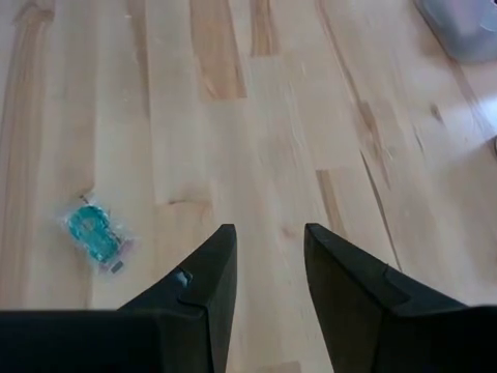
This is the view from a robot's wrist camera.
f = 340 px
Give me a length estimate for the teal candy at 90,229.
4.4 cm

